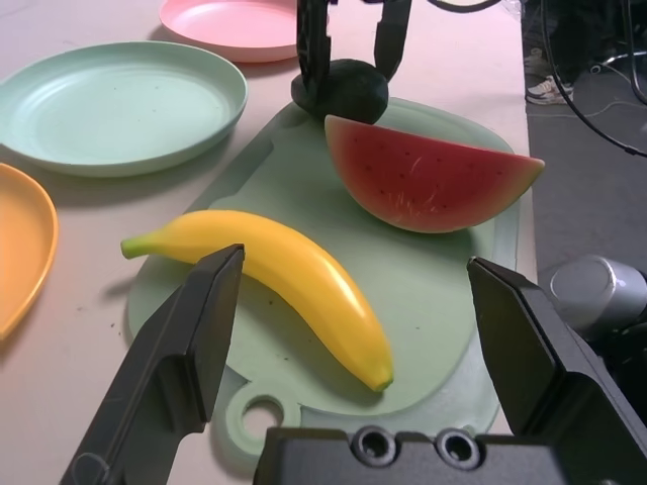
Operator: If you're looking at the banana in the image and want to look at the red watermelon wedge next, which way do you shift your gaze, left or right? Return JSON.
Robot: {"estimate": "right"}
Operator: If the picture were rotated 90 degrees to the right, would the red watermelon wedge sit above or below the banana? Return JSON.
Robot: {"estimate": "below"}
Operator: Would the mint green plate at (128,108) be cut away before the middle if you cropped the photo bit by bit from its right side? Return JSON.
Robot: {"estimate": "no"}
